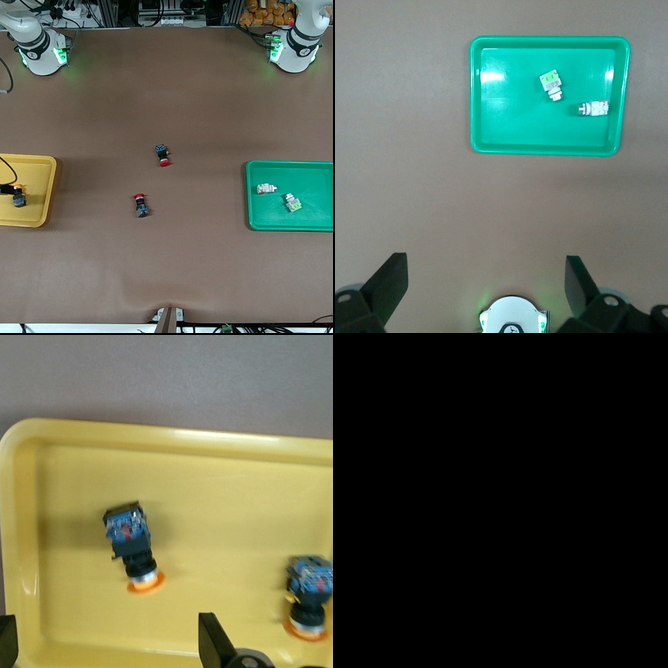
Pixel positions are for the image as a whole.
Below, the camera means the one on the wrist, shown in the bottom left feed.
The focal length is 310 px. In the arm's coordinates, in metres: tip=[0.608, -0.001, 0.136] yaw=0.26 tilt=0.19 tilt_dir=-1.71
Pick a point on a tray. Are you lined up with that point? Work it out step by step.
Tray: at (15, 553)
Spot straight below the gripper: (123, 540)
Offset right in the image ≈ -0.102 m
Offset up in the image ≈ -0.018 m
Image right, in the arm's axes = (cos(yaw), sin(yaw)) = (cos(0.26), sin(0.26)) = (0.966, 0.257)
Image up, in the arm's axes = (-sin(yaw), cos(yaw)) = (-0.257, 0.966)
Move = offset right × image right + offset up × image up = -0.102 × (0.966, 0.257) + (-0.018) × (-0.257, 0.966) = (-0.094, -0.044) m
New position = tip + move = (0.608, -0.001) + (-0.094, -0.044) = (0.514, -0.045) m
Distance to move = √((-0.094)² + (-0.044)²) = 0.104 m
Lined up (within 0.02 m)? 0.104 ≥ 0.02, so no
